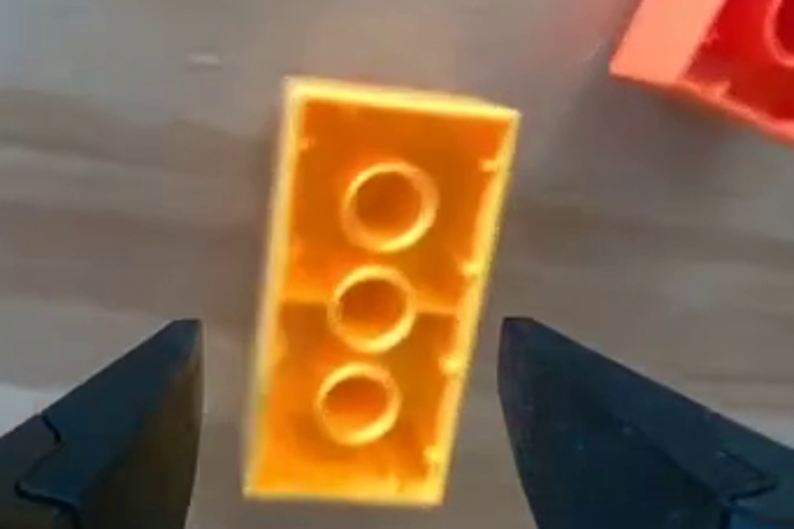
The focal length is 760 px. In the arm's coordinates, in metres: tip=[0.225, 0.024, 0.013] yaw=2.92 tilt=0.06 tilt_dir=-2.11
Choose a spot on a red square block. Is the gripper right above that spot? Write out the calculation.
Red square block: at (790, 10)
Spot straight below the gripper: (357, 332)
Offset right in the picture ≈ 0.063 m
Offset up in the picture ≈ 0.048 m
Picture right, in the arm's axes = (cos(yaw), sin(yaw)) = (cos(2.92), sin(2.92)) = (-0.976, 0.220)
Picture up, in the arm's axes = (-sin(yaw), cos(yaw)) = (-0.220, -0.976)
Move = offset right × picture right + offset up × picture up = 0.063 × (-0.976, 0.220) + 0.048 × (-0.220, -0.976) = (-0.072, -0.033) m
Goal = tip + move = (0.225, 0.024) + (-0.072, -0.033) = (0.153, -0.009) m
Length of the move = √((-0.072)² + (-0.033)²) = 0.079 m
Lined up (within 0.02 m)? 0.079 ≥ 0.02, so no
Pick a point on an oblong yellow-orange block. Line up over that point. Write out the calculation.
Oblong yellow-orange block: at (377, 293)
Spot straight below the gripper: (357, 332)
Offset right in the picture ≈ 0.003 m
Offset up in the picture ≈ 0.006 m
Picture right, in the arm's axes = (cos(yaw), sin(yaw)) = (cos(2.92), sin(2.92)) = (-0.976, 0.220)
Picture up, in the arm's axes = (-sin(yaw), cos(yaw)) = (-0.220, -0.976)
Move = offset right × picture right + offset up × picture up = 0.003 × (-0.976, 0.220) + 0.006 × (-0.220, -0.976) = (-0.004, -0.005) m
Goal = tip + move = (0.225, 0.024) + (-0.004, -0.005) = (0.221, 0.019) m
Length of the move = √((-0.004)² + (-0.005)²) = 0.006 m
Lined up already (within 0.02 m)? 0.006 < 0.02, so yes
